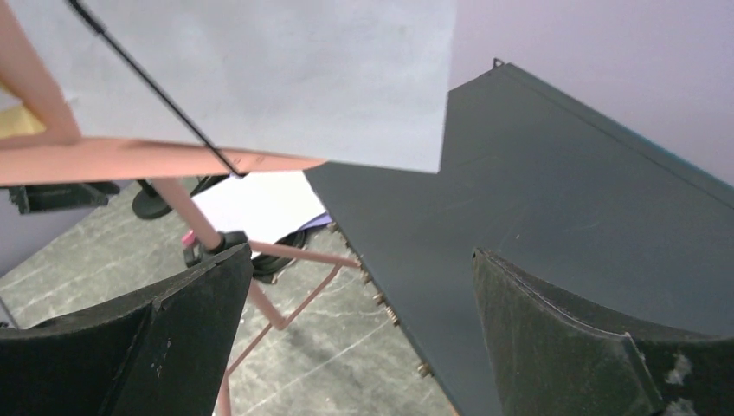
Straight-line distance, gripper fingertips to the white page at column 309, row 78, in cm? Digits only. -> 8.3
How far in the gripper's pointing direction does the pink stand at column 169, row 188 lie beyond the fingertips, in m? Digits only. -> 0.146
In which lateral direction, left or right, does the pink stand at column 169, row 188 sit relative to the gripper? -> left
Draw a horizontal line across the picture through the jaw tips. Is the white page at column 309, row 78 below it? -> no
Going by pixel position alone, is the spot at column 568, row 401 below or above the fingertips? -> below
